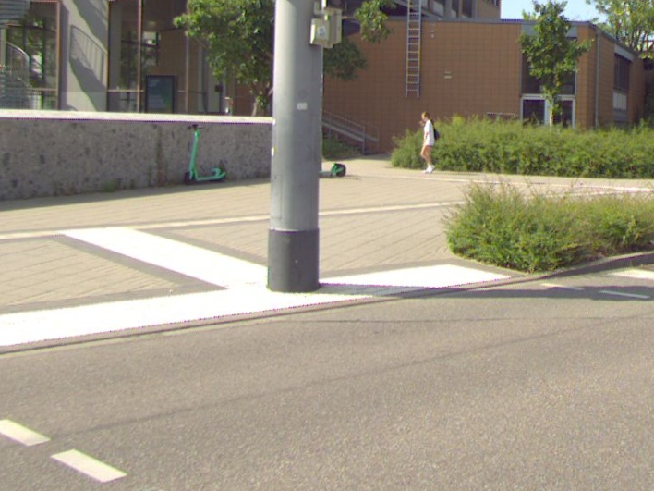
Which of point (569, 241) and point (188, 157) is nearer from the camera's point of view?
point (569, 241)

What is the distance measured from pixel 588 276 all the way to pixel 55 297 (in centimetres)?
534

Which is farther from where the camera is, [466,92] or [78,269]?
[466,92]

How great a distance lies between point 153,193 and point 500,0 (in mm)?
59066

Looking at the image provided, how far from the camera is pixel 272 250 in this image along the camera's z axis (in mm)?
8845

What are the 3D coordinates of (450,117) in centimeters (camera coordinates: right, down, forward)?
(468, -461, 3405)

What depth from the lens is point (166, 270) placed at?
956 centimetres

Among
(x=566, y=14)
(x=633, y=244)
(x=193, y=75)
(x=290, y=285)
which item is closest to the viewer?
(x=290, y=285)

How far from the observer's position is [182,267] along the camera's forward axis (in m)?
9.73

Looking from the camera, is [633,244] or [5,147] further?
[5,147]

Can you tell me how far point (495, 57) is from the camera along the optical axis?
33.3m

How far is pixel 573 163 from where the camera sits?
994 inches

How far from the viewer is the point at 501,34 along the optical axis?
109ft

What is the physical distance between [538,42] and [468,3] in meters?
36.8

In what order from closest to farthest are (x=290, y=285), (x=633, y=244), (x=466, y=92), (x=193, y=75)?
(x=290, y=285), (x=633, y=244), (x=466, y=92), (x=193, y=75)

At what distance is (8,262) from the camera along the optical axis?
387 inches

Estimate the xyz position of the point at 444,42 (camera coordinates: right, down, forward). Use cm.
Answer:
(446, -730, 3374)

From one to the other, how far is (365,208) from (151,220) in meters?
3.53

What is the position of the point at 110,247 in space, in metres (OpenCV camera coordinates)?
(-2.44, -0.01, 10.88)

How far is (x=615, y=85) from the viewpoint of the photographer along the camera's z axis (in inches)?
1550

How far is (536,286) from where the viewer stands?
912 cm

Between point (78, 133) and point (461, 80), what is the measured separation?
20294mm

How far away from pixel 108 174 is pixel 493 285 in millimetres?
9605
